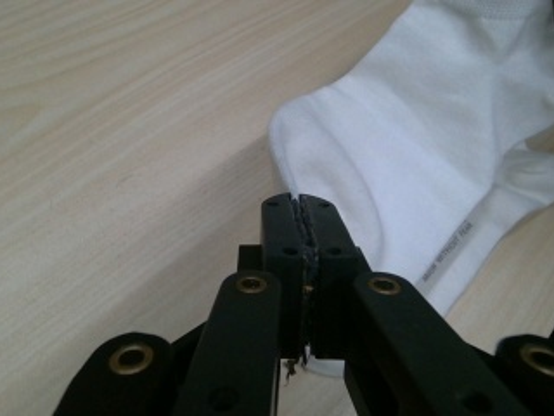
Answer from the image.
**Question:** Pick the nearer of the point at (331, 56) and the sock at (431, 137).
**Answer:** the sock at (431, 137)

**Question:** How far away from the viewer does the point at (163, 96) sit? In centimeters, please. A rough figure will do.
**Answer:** 19 cm

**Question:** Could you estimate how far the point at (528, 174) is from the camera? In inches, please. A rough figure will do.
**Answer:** 8 in

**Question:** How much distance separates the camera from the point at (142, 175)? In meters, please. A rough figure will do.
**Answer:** 0.17 m

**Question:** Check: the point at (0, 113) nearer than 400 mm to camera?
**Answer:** yes

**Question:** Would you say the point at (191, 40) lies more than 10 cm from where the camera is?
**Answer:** yes

